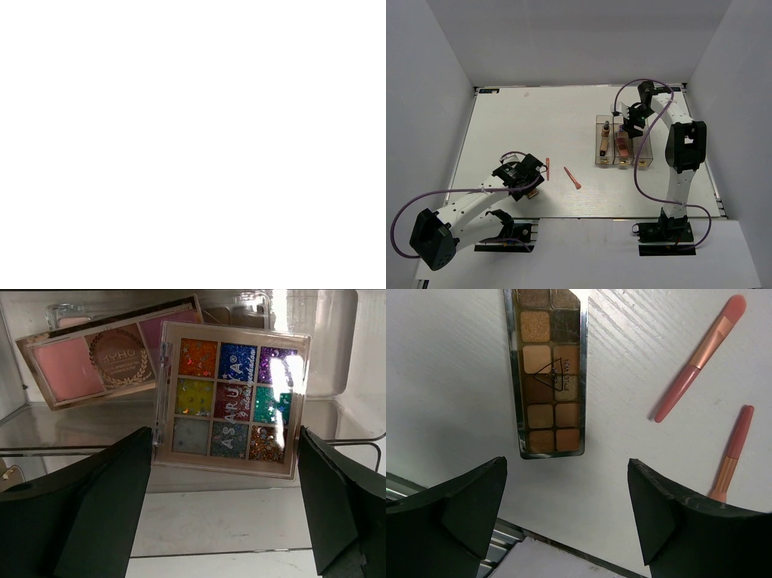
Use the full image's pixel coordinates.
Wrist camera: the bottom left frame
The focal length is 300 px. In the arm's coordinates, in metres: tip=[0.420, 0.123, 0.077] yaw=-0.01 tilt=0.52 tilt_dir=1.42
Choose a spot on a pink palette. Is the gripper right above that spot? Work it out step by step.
Pink palette: at (86, 362)
Going straight down, the gripper lands at: (225, 433)
Error right in the picture ≈ -0.079 m
Error up in the picture ≈ 0.027 m
Picture right, in the arm's axes = (cos(yaw), sin(yaw)) = (cos(-0.01), sin(-0.01)) = (1.000, -0.010)
Picture up, in the arm's axes = (-sin(yaw), cos(yaw)) = (0.010, 1.000)
Move = error right × picture right + error up × picture up = -0.079 × (1.000, -0.010) + 0.027 × (0.010, 1.000) = (-0.079, 0.028) m
New position = tip + move = (0.420, 0.123) + (-0.079, 0.028) = (0.341, 0.151) m
Length of the move = √((-0.079)² + 0.028²) = 0.084 m
Lined up (within 0.02 m)? 0.084 ≥ 0.02, so no
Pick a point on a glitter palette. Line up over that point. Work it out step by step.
Glitter palette: at (231, 400)
Going straight down, the gripper lands at: (225, 433)
Error right in the picture ≈ 0.003 m
Error up in the picture ≈ 0.020 m
Picture right, in the arm's axes = (cos(yaw), sin(yaw)) = (cos(-0.01), sin(-0.01)) = (1.000, -0.010)
Picture up, in the arm's axes = (-sin(yaw), cos(yaw)) = (0.010, 1.000)
Move = error right × picture right + error up × picture up = 0.003 × (1.000, -0.010) + 0.020 × (0.010, 1.000) = (0.003, 0.020) m
New position = tip + move = (0.420, 0.123) + (0.003, 0.020) = (0.423, 0.143) m
Length of the move = √(0.003² + 0.020²) = 0.02022 m
Lined up before moving (within 0.02 m)? 0.02022 ≥ 0.02, so no
